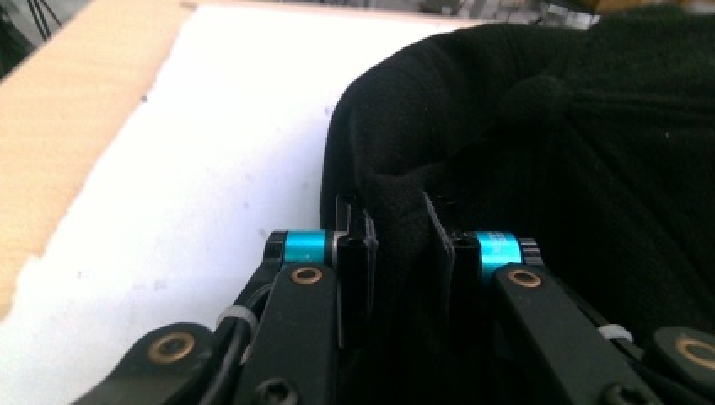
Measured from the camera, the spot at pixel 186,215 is 148 millimeters away.
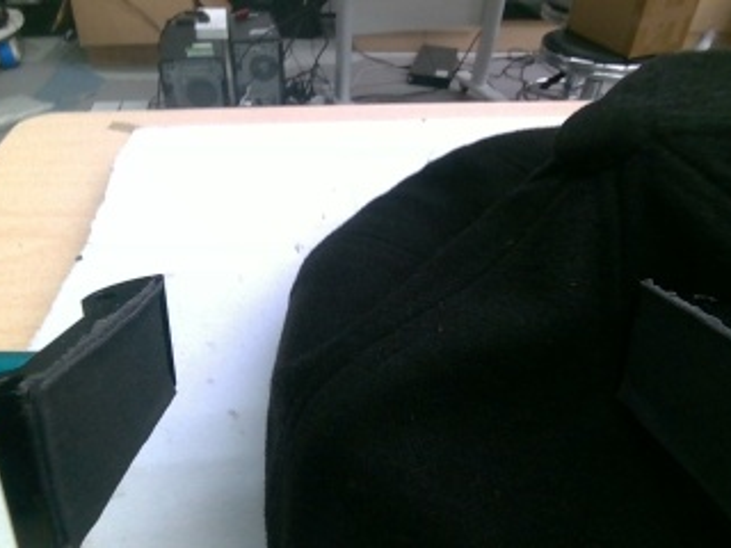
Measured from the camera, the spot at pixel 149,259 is 219 millimeters away.
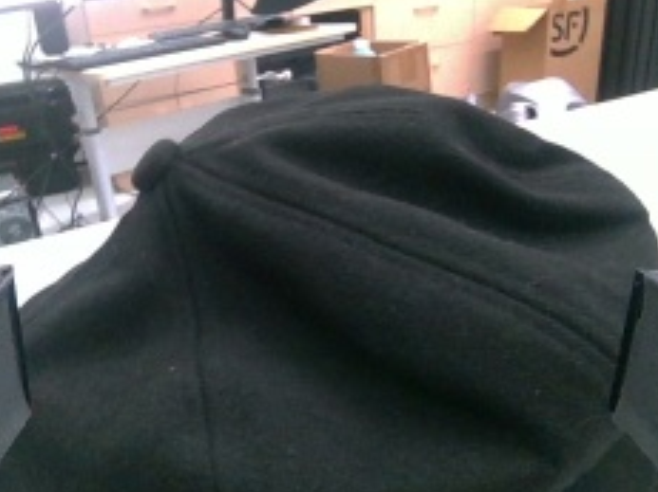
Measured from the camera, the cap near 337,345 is 153 millimeters away.
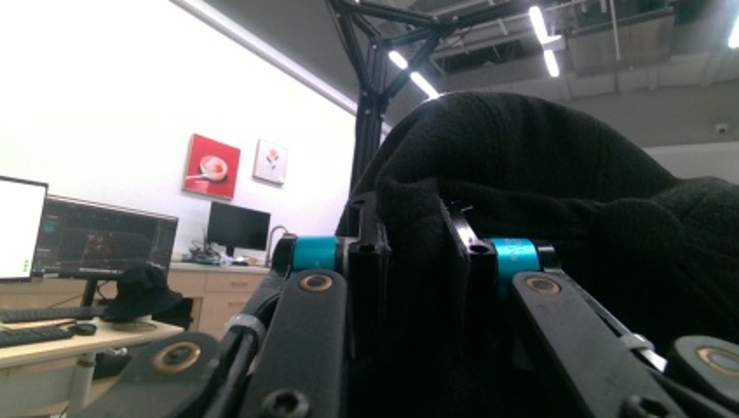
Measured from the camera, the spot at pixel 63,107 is 2524 millimeters away.
